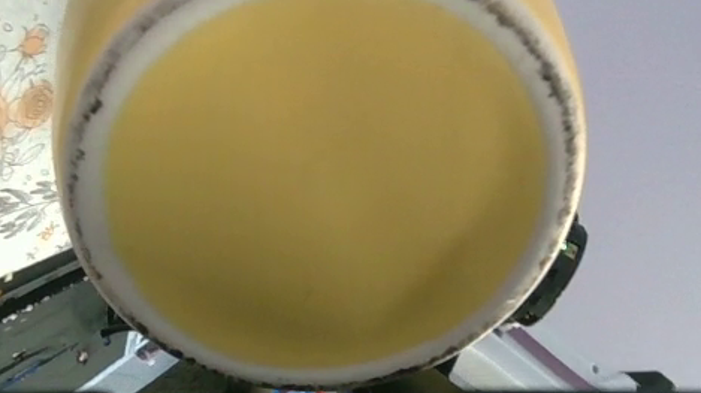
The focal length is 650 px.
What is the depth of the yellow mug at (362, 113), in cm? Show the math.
True size ≈ 5.3 cm
Endpoints: (56, 113), (582, 113)
Size in the image = 582 - 56 = 526 px
Distance = focal length × true size / size in the image = 650 × 5.3 / 526 = 6.5 cm
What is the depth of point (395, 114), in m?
0.063
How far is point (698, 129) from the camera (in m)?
0.698
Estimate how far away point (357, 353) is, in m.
0.079
